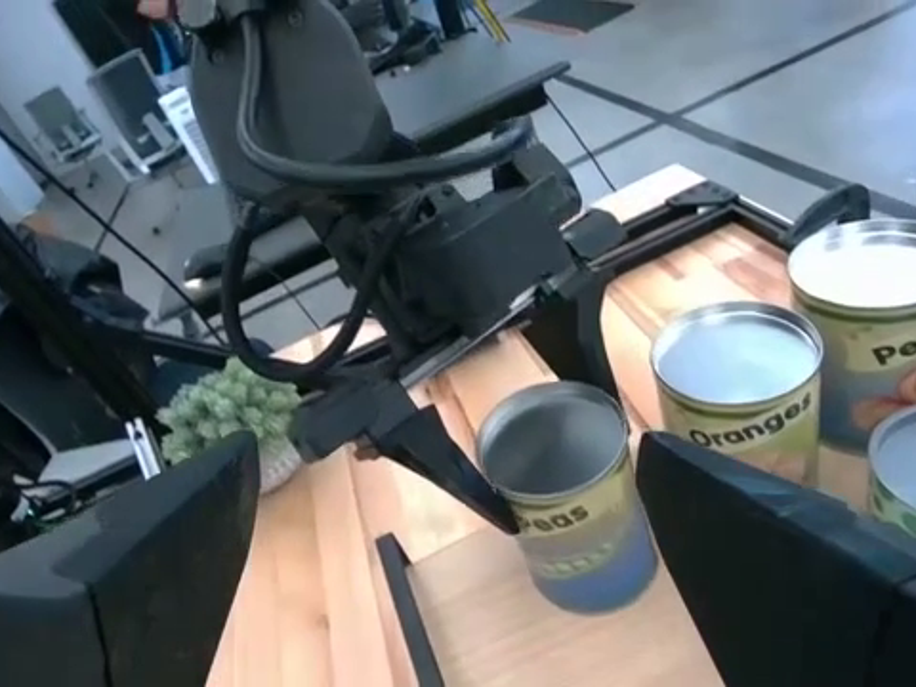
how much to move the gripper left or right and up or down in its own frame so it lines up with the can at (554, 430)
2.3 inches right, then 3.0 inches down
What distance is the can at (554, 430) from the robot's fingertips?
7.1 inches
